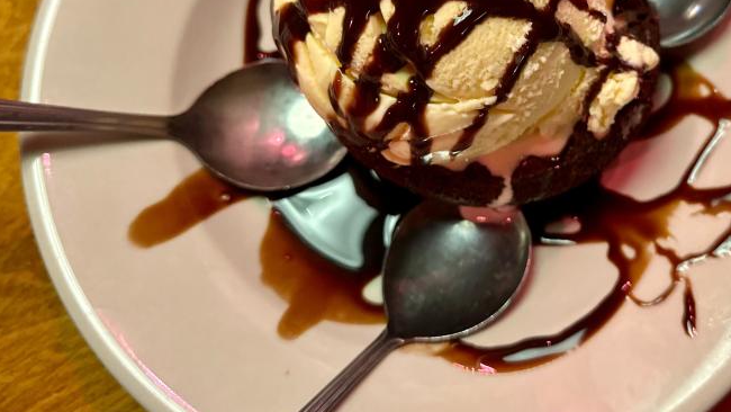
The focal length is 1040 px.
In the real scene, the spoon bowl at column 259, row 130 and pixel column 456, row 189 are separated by 0.059m, point to point.
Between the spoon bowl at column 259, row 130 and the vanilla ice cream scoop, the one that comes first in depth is the vanilla ice cream scoop.
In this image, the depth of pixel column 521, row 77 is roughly 0.250m.
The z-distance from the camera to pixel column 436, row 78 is 0.245m.
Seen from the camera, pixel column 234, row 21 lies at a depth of 0.310m.
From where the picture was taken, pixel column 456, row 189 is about 0.276m away.
